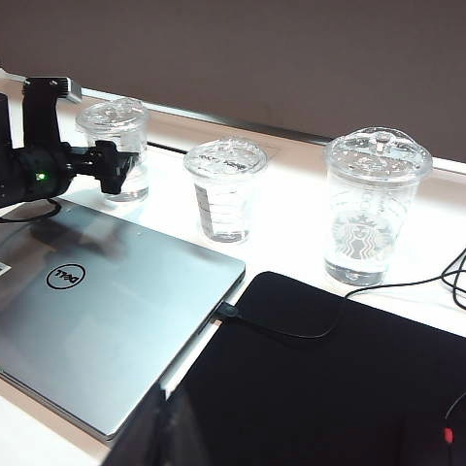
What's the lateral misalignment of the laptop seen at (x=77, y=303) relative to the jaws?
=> left by 13.1 centimetres
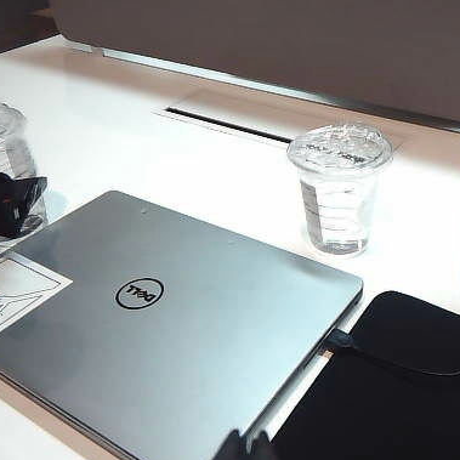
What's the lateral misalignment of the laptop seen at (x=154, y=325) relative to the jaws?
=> left by 11.6 centimetres
